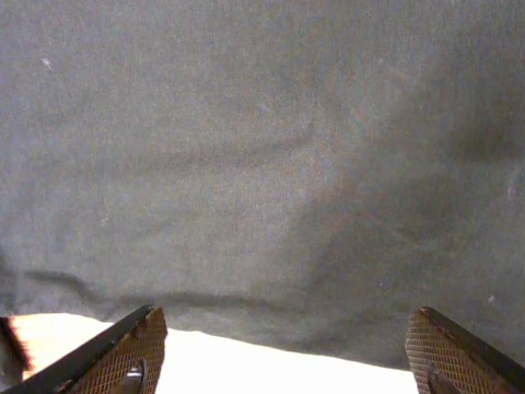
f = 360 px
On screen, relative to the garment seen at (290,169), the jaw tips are lower.
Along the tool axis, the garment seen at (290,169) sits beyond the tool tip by 9 cm.
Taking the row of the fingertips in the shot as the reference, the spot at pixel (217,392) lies below it.
